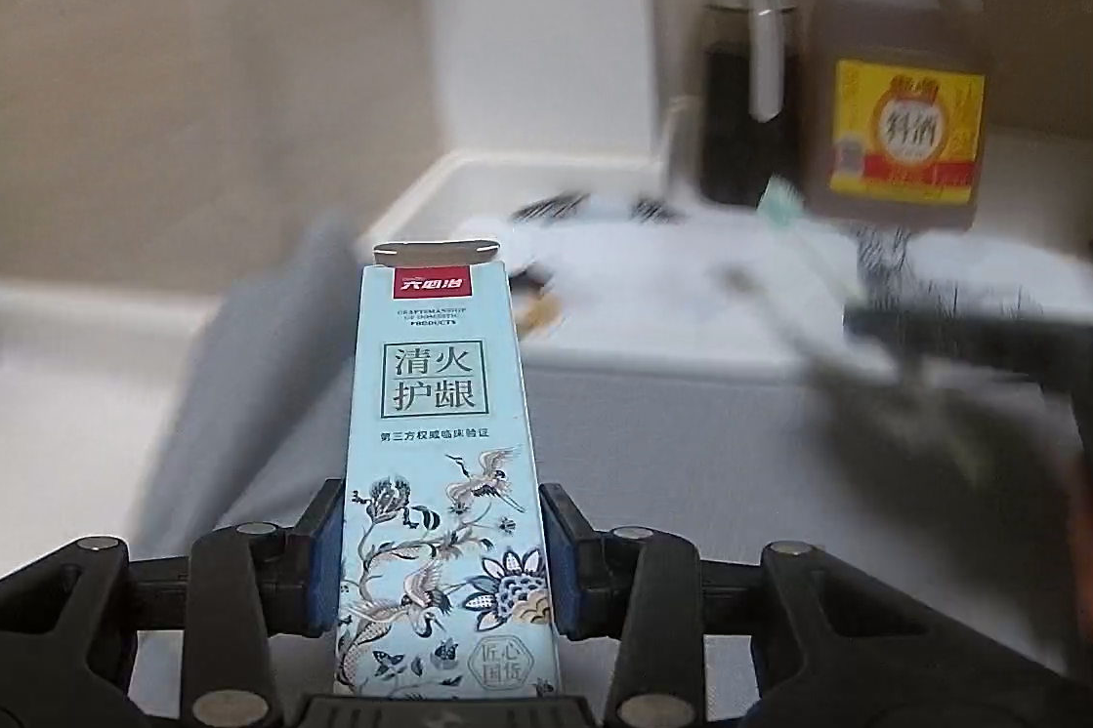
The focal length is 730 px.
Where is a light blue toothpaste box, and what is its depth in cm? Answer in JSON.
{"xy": [446, 601], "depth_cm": 11.0}
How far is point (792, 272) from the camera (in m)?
0.448
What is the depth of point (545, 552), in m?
0.115
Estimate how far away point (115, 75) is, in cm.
37.8
